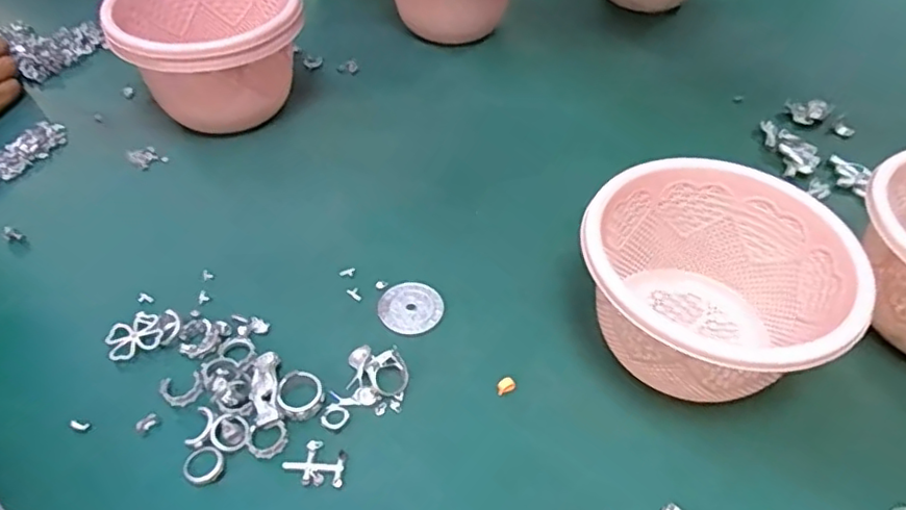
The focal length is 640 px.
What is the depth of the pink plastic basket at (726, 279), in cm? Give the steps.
Opposite edges: (591, 279), (875, 279)
Real span ≈ 17.3 cm
Span in pixels = 875 − 591 = 284 px
Distance from the camera = focal length × real span / span in pixels = 640 × 17.3 / 284 = 39.0 cm
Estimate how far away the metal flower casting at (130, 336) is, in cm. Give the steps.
Opposite edges: (104, 342), (160, 318)
Real span ≈ 3.8 cm
Span in pixels = √((160 − 104)² + (342 − 318)²) = 61 px
Distance from the camera = focal length × real span / span in pixels = 640 × 3.8 / 61 = 39.9 cm
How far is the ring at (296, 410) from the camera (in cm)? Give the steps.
Opposite edges: (300, 370), (300, 420)
Real span ≈ 2.9 cm
Span in pixels = 420 − 370 = 50 px
Distance from the camera = focal length × real span / span in pixels = 640 × 2.9 / 50 = 37.1 cm
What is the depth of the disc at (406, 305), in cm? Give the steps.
Opposite edges: (376, 308), (444, 308)
Real span ≈ 4.6 cm
Span in pixels = 444 − 376 = 68 px
Distance from the camera = focal length × real span / span in pixels = 640 × 4.6 / 68 = 43.3 cm
